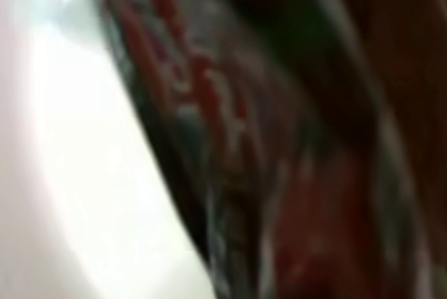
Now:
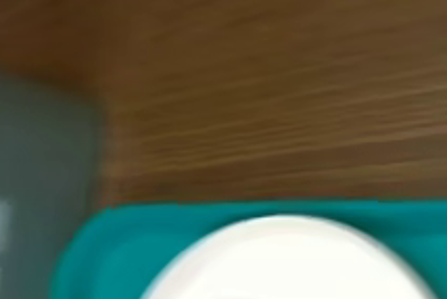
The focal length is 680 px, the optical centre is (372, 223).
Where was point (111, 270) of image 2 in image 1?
out of view
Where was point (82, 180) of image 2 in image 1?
out of view
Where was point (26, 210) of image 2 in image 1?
out of view
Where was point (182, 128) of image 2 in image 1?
out of view
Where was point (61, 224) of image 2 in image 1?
out of view
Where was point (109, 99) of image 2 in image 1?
out of view
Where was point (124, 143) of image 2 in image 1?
out of view
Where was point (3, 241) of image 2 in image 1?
out of view
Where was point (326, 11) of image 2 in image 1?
out of view
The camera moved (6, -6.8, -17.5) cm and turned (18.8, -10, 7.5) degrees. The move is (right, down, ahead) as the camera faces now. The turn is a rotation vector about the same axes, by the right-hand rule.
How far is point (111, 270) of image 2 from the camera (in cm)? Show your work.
Same point in image 1: out of view, so can't triangulate
Depth ≈ 38.1 cm
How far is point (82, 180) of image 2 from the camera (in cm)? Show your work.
Same point in image 1: out of view, so can't triangulate
Depth ≈ 39.6 cm
